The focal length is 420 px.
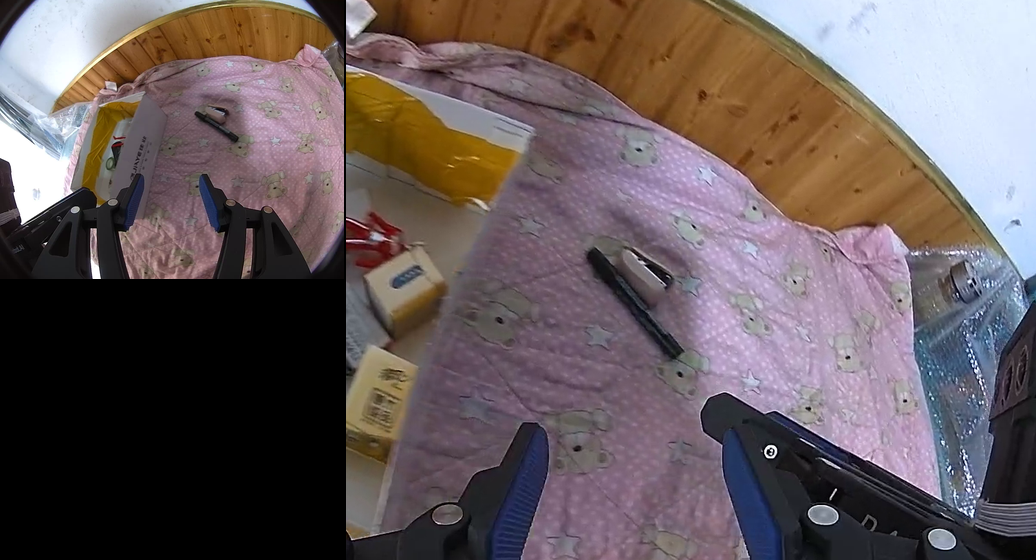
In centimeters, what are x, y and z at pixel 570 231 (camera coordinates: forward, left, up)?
(40.9, 11.9, 4.9)

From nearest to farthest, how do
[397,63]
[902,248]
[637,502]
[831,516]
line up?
[831,516], [637,502], [397,63], [902,248]

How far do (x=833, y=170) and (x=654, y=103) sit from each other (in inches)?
10.41

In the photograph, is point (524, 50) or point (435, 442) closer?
point (435, 442)

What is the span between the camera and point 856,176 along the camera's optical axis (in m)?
0.568

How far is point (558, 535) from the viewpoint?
260 mm

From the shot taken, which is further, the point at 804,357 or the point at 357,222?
the point at 804,357

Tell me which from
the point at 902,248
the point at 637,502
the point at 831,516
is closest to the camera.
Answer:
the point at 831,516

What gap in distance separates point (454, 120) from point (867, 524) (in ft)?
1.150

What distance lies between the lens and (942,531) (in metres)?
0.068

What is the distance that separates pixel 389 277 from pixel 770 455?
0.884 feet

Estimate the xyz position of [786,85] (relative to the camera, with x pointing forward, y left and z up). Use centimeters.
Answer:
(46.3, -12.0, 23.4)

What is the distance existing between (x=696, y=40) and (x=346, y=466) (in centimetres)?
51.7

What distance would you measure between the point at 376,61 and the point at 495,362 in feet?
1.315

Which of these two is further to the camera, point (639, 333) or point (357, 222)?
point (639, 333)

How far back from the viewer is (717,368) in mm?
425

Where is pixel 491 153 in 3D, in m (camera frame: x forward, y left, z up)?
(0.303, 0.157, 0.106)

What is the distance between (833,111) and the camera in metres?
0.485

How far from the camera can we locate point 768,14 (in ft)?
1.294

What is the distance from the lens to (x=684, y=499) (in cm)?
33.1

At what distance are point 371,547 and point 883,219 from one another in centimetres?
70.9

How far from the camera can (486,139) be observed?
0.292m

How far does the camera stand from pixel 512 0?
1.186 ft
